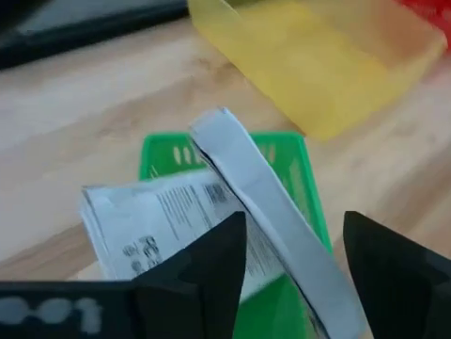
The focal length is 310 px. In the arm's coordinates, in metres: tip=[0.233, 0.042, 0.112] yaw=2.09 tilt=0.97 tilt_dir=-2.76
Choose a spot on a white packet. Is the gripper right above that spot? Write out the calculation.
White packet: pixel (268, 226)
Going straight down, the gripper lands at: (296, 228)
Error right in the image: about -0.011 m
Error up in the image: about -0.001 m
Image right, in the arm's axes = (cos(yaw), sin(yaw)) = (cos(2.09), sin(2.09)) = (-0.496, 0.868)
Image up, in the arm's axes = (-sin(yaw), cos(yaw)) = (-0.868, -0.496)
Move = error right * image right + error up * image up = -0.011 * (-0.496, 0.868) + (-0.001) * (-0.868, -0.496) = (0.006, -0.009) m
Goal = tip + move = (0.233, 0.042) + (0.006, -0.009) = (0.239, 0.033) m
Distance to move = sqrt(0.006^2 + (-0.009)^2) = 0.011 m
Lined up (within 0.02 m)? 0.011 < 0.02, so yes
